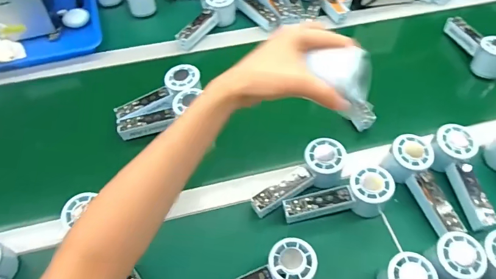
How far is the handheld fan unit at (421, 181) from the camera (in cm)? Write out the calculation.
Endpoints: (393, 141), (467, 231)
True size ≈ 16.5 cm
Apparent size = √((467 − 393)² + (231 − 141)²) = 117 px
Focal length ≈ 380 px
Depth = focal length × true size / apparent size = 380 × 16.5 / 117 = 53.6 cm
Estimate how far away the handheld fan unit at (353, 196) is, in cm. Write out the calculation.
Endpoints: (287, 222), (393, 178)
True size ≈ 16.3 cm
Apparent size = √((393 − 287)² + (222 − 178)²) = 115 px
Depth = focal length × true size / apparent size = 380 × 16.3 / 115 = 53.9 cm
